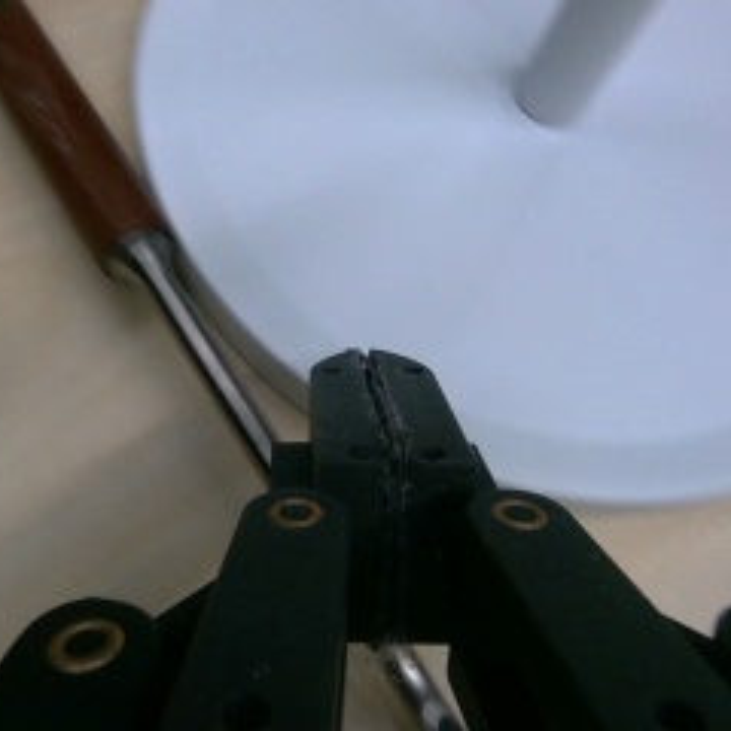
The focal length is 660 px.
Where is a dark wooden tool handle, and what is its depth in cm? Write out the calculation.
Location: (89, 169)
Edges: (26, 132), (83, 97)
Apparent size = √((83 - 26)² + (132 - 97)²) = 67 px
Physical size ≈ 1.5 cm
Distance = focal length × physical size / apparent size = 660 × 1.5 / 67 = 14.8 cm
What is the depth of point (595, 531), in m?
0.137
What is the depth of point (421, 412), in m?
0.085
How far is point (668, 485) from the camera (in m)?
0.133
